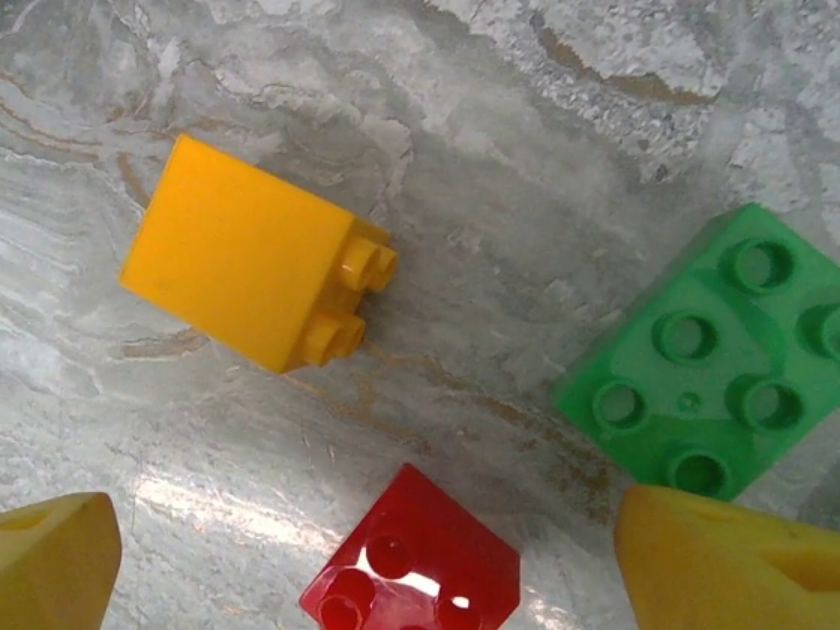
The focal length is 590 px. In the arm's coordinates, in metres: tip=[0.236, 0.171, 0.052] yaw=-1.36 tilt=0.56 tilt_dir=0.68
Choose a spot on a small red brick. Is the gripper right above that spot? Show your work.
Small red brick: at (413, 579)
Where the gripper would land: (405, 475)
Gap right in the picture ≈ 0.003 m
Gap up in the picture ≈ -0.018 m
Picture right, in the arm's axes = (cos(yaw), sin(yaw)) = (cos(-1.36), sin(-1.36)) = (0.209, -0.978)
Picture up, in the arm's axes = (-sin(yaw), cos(yaw)) = (0.978, 0.209)
Move = gap right × picture right + gap up × picture up = 0.003 × (0.209, -0.978) + (-0.018) × (0.978, 0.209) = (-0.017, -0.007) m
Target = tip + move = (0.236, 0.171) + (-0.017, -0.007) = (0.219, 0.164) m
Distance to move = √((-0.017)² + (-0.007)²) = 0.018 m
Lined up (within 0.02 m)? 0.018 < 0.02, so yes
